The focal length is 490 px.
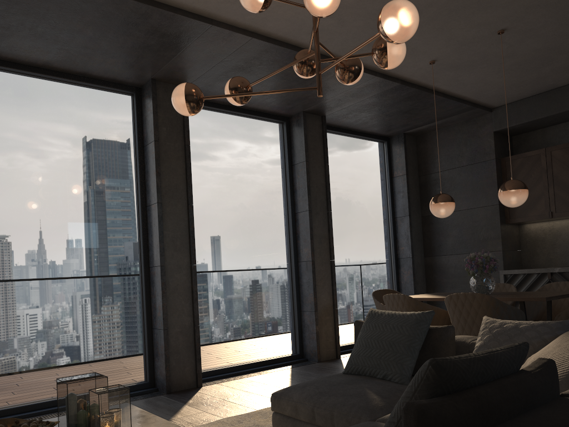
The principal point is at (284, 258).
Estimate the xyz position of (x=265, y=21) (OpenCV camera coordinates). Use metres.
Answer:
(-0.15, -1.87, 3.88)

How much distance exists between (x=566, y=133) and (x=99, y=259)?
5692 mm

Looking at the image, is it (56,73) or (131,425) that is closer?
(131,425)

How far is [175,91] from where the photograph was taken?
2.84 m

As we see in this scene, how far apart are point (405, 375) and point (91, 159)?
3.46 m

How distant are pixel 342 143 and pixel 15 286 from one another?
14.4 ft

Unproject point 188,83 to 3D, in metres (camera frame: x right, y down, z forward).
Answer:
(-0.56, -1.01, 2.85)

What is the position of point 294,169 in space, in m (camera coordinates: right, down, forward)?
(0.12, -1.09, 6.04)

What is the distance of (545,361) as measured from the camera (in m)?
1.70

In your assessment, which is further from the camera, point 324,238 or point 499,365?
point 324,238

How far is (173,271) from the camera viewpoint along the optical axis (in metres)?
4.75

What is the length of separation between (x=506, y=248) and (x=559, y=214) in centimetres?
75

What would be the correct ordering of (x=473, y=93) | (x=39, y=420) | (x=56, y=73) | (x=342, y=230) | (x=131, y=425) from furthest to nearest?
(x=342, y=230), (x=473, y=93), (x=56, y=73), (x=39, y=420), (x=131, y=425)

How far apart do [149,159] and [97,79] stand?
2.90 feet

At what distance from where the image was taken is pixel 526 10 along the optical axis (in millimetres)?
3952

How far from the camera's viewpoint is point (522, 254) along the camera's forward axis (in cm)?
659

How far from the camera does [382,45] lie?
8.78 ft

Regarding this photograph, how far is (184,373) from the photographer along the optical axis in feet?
15.6

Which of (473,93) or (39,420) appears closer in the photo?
(39,420)

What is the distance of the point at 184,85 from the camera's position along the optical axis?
283 cm

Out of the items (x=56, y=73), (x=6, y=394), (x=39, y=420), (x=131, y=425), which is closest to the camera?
(x=131, y=425)

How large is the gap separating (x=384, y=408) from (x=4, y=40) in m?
3.90

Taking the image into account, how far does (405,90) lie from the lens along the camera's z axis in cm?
542
